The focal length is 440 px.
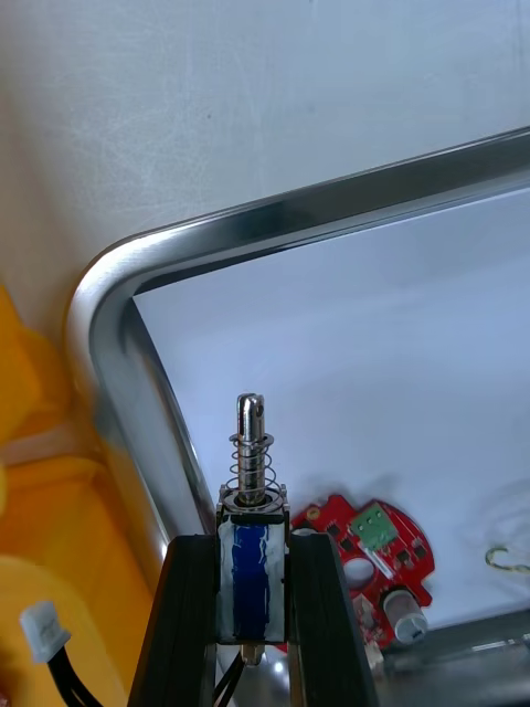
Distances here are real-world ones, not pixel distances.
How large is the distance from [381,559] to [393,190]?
0.168 m

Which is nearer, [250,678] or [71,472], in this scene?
[71,472]

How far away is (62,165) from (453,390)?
0.179 metres

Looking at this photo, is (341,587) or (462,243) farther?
(462,243)

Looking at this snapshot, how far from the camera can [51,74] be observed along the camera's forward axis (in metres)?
0.148

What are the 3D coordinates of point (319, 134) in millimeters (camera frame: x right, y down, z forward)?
(23, -75, 155)

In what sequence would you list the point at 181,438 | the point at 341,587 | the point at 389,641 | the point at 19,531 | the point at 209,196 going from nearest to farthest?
the point at 341,587, the point at 19,531, the point at 209,196, the point at 181,438, the point at 389,641

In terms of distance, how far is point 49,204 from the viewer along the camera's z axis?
0.528 feet

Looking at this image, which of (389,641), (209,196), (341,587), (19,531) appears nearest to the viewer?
(341,587)

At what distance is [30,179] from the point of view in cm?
15.8

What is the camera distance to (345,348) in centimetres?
17.7

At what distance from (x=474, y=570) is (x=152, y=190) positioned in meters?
0.232

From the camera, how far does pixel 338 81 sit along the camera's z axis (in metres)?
0.151

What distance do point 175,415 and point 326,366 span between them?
6.6 centimetres

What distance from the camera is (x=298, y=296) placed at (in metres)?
0.170

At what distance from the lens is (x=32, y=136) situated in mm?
154

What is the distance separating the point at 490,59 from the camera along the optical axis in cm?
15.0

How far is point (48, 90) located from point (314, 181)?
9.9cm

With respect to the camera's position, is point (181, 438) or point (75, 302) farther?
point (181, 438)

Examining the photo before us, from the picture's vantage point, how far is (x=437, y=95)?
0.152 metres

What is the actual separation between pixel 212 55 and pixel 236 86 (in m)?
0.013

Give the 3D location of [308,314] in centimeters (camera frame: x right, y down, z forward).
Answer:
(2.1, -1.1, 17.3)

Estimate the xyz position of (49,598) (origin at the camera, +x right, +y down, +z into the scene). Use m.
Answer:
(-0.063, 0.079, 0.133)
